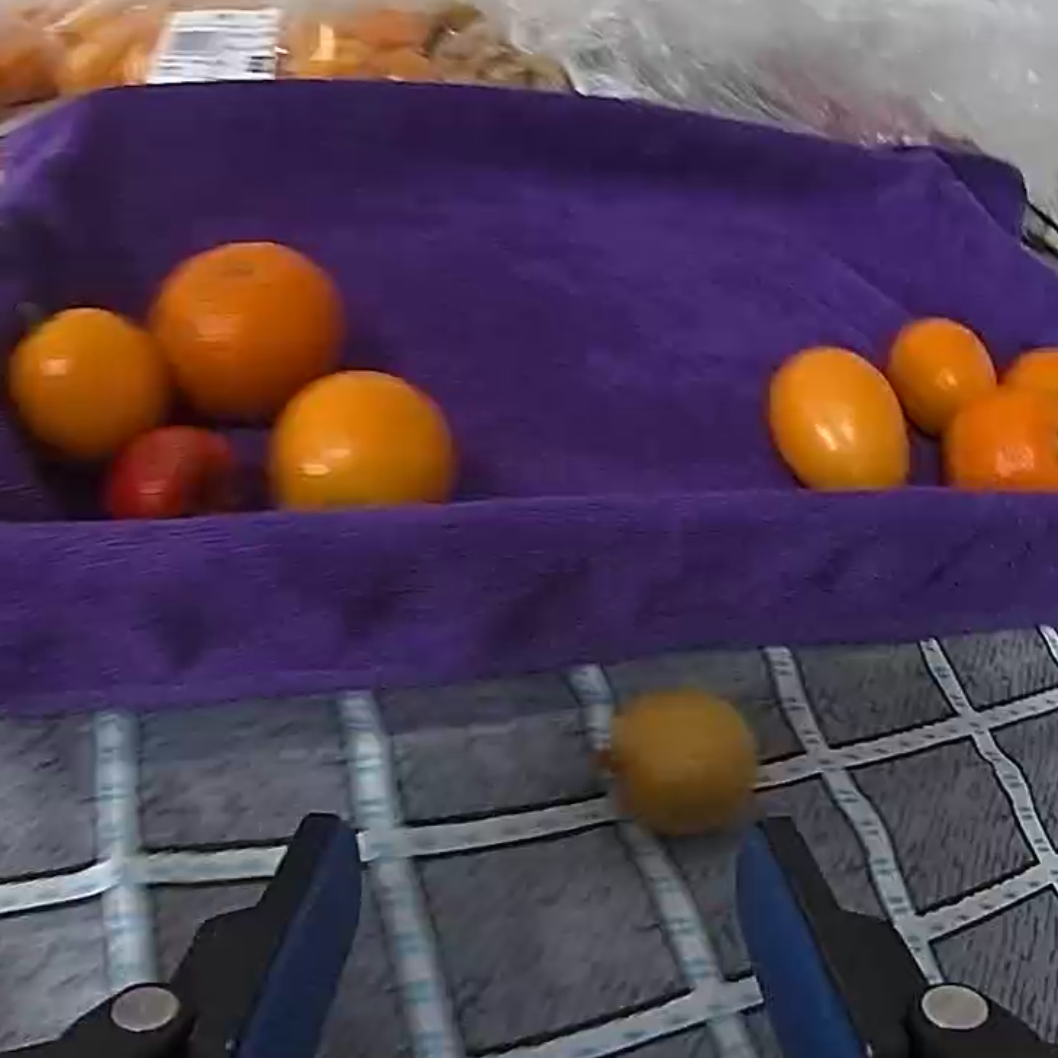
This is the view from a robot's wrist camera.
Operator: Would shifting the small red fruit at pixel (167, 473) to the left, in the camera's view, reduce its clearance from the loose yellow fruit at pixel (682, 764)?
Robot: No.
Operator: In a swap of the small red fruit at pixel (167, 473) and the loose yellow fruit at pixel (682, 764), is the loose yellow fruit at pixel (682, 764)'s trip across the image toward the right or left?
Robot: Left.
